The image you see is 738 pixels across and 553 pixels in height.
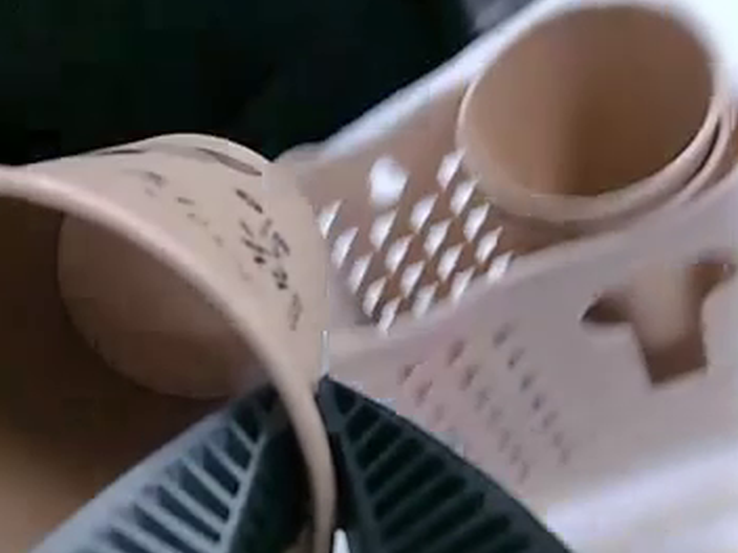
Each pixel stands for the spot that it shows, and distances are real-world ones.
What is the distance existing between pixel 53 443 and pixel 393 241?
188 mm

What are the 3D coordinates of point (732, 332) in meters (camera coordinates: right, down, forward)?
(0.121, 0.018, 0.317)

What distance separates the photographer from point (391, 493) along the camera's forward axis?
0.109 meters

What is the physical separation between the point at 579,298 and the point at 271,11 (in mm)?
477

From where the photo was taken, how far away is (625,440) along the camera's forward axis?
0.350m

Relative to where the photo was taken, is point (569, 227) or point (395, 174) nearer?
point (569, 227)

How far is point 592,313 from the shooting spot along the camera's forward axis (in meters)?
0.295

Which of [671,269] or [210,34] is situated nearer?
[671,269]

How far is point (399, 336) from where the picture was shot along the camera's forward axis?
0.899 ft

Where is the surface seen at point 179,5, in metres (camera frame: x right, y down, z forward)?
(-0.130, -0.186, 0.641)

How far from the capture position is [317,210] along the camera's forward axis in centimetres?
33.0

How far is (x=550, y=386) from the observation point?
310 millimetres

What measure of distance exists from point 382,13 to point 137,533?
71.7cm

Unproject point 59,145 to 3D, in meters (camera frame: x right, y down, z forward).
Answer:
(-0.233, -0.099, 0.711)

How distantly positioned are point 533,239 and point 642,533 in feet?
0.516

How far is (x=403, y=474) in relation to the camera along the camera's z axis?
11.0 centimetres

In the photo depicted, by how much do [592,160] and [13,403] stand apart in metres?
0.212

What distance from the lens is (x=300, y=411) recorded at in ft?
0.378

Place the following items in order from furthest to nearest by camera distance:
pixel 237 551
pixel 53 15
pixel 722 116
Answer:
pixel 53 15 > pixel 722 116 > pixel 237 551

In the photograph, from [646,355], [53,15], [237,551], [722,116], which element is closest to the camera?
[237,551]

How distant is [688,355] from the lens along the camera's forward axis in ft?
1.043

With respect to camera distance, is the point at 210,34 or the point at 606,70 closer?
the point at 606,70

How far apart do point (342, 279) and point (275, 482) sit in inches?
9.43
